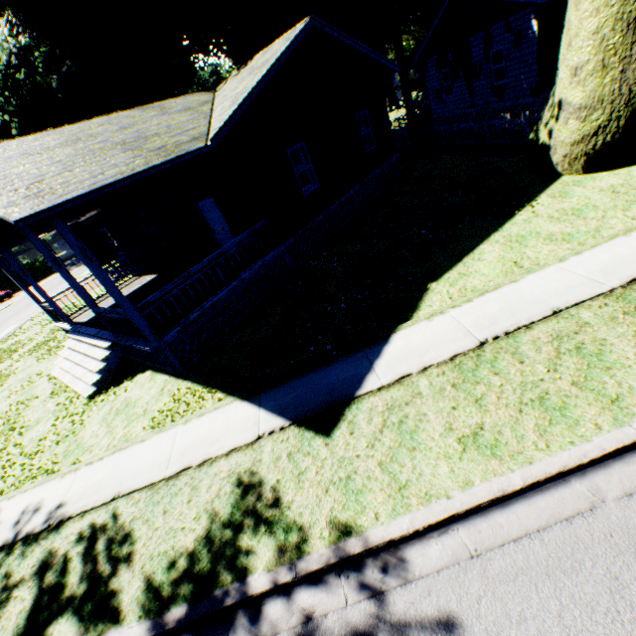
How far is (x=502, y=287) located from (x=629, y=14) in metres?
7.16

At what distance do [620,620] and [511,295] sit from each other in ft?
14.9

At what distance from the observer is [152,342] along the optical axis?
25.0 ft

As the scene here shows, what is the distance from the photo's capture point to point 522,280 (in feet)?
20.0

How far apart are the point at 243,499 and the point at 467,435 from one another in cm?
316

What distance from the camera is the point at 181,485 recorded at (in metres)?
5.12

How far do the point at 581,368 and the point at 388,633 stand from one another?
382 cm

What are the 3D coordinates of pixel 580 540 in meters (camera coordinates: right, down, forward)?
(2.44, 2.06, 2.95)

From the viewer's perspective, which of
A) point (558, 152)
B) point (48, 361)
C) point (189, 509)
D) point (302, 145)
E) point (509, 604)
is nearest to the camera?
point (509, 604)

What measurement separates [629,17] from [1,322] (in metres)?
41.4

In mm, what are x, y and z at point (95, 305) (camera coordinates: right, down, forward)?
(-6155, -344, 8812)

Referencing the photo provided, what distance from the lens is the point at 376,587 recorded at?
3.23 m

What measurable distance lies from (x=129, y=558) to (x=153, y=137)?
9351mm

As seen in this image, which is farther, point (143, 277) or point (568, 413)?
point (143, 277)

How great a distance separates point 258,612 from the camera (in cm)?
343

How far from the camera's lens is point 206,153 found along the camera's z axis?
32.1 feet

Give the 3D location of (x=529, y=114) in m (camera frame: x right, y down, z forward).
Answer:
(8.05, -7.74, 12.12)

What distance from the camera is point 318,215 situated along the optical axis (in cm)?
1201

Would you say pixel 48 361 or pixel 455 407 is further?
pixel 48 361

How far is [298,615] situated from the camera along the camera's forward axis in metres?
3.28

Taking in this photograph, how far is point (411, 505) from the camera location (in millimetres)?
3613

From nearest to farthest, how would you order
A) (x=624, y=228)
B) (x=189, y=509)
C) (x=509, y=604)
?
(x=509, y=604), (x=189, y=509), (x=624, y=228)

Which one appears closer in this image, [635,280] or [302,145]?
[635,280]
